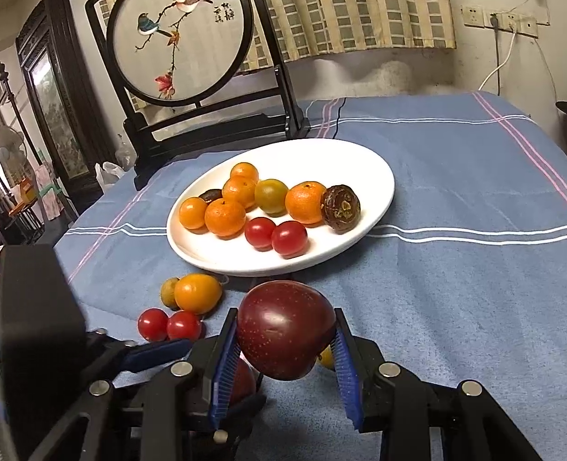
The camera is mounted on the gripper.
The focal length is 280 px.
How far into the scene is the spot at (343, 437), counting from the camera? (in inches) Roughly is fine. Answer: I'd estimate 5 in.
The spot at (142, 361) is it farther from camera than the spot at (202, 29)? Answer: no
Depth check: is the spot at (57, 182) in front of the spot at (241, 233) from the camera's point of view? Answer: no
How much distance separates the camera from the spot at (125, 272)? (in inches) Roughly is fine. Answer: Roughly 12 in.
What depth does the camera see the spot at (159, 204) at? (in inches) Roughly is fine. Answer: Its depth is about 17 in.
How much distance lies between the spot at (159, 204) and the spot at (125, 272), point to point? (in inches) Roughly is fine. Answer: About 6 in, straight-line.
